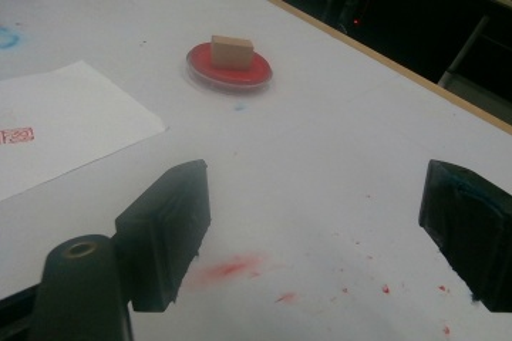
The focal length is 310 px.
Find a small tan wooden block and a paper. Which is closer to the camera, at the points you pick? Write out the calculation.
Small tan wooden block: pixel (232, 49), depth ~ 26.9 cm
Paper: pixel (66, 118), depth ~ 20.3 cm
Comparison: 20.3 < 26.9
Closer: paper
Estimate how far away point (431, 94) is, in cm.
41.1
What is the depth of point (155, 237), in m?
0.066
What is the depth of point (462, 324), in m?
0.173
